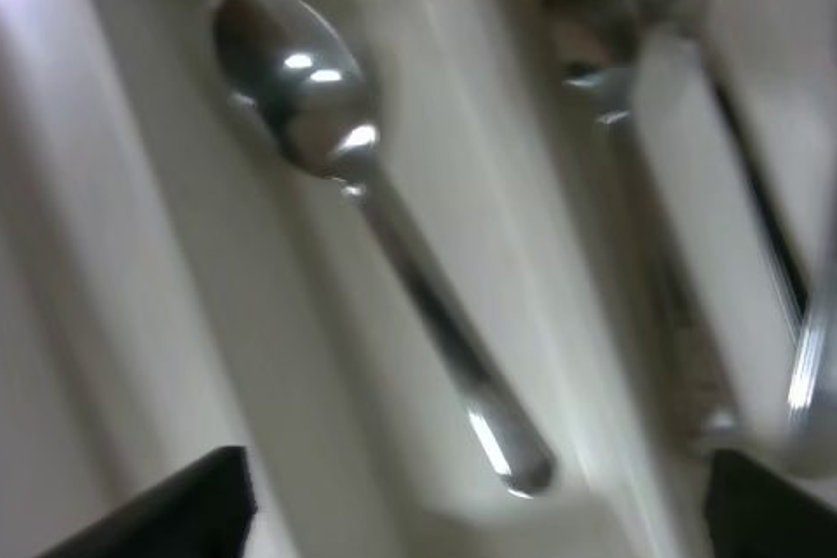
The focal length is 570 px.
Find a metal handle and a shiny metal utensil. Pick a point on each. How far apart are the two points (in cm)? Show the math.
Metal handle: pixel (515, 445), depth ≈ 19.9 cm
Shiny metal utensil: pixel (286, 60), depth ≈ 18.9 cm
Difference across the image ≈ 15.3 cm
Depth difference = 19.9 − 18.9 = 1.0 cm
Straight-line distance = √(difference across the image² + depth difference²) = √(15.3² + 1.0²) = 15.3 cm
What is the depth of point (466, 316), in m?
0.198
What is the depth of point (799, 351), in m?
0.184
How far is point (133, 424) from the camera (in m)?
0.212
